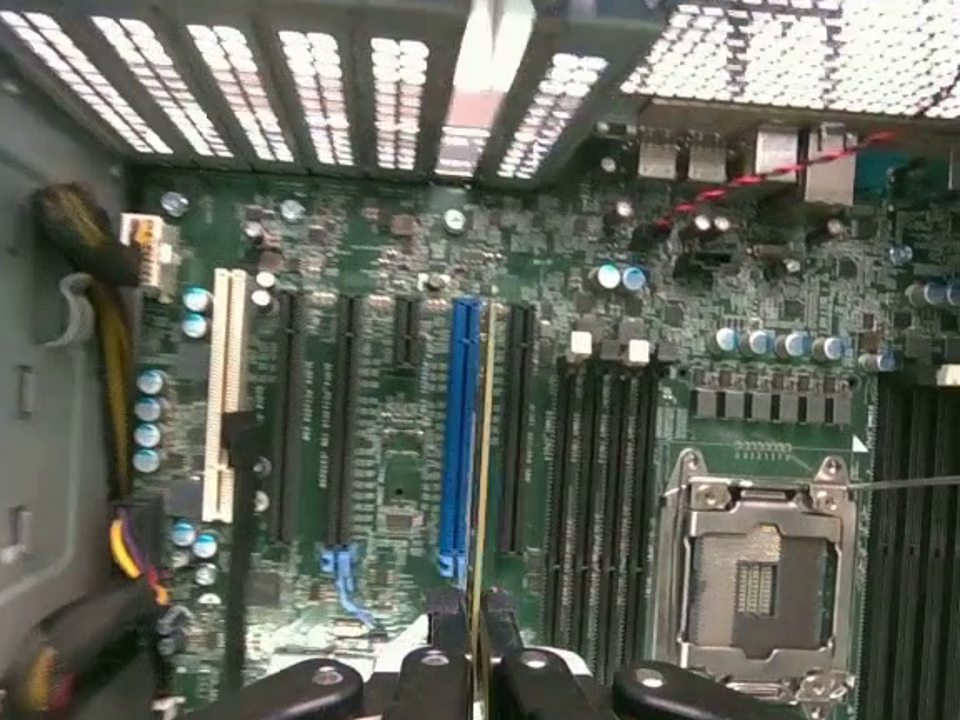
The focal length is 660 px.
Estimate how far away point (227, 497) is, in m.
0.222
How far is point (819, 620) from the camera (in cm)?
24.6
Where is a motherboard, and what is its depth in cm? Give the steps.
Pixel: (580, 399)
Edges: (138, 424), (876, 451)
Apparent size = √((876 - 138)² + (451 - 424)²) = 738 px
Physical size ≈ 27.3 cm
Depth = focal length · physical size / apparent size = 660 · 27.3 / 738 = 24.4 cm
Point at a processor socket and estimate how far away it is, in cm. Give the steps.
Pixel: (757, 554)
Edges: (657, 572), (854, 581)
Apparent size = √((854 - 657)² + (581 - 572)²) = 197 px
Physical size ≈ 7.7 cm
Depth = focal length · physical size / apparent size = 660 · 7.7 / 197 = 25.8 cm
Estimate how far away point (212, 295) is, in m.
0.231
